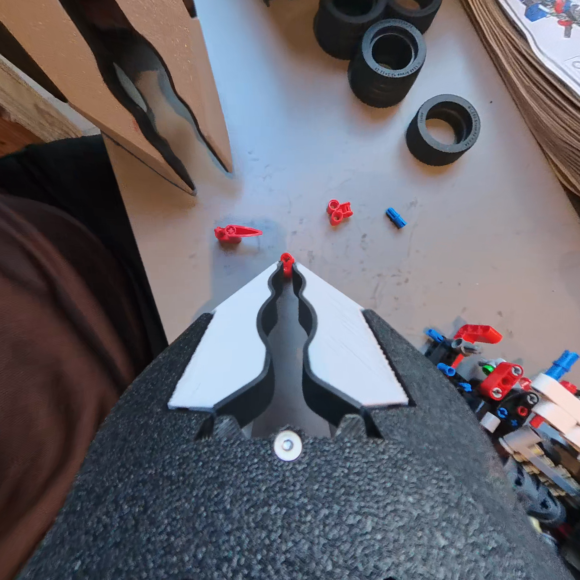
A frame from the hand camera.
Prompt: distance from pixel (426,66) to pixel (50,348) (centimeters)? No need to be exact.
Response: 32 centimeters

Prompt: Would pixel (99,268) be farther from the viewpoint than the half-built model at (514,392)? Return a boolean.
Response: true

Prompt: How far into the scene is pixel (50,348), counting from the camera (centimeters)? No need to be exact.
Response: 15 centimeters

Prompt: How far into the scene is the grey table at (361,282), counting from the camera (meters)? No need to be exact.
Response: 0.16 meters

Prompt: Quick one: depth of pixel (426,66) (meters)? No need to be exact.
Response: 0.18 meters

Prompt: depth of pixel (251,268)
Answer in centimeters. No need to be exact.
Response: 16 centimeters

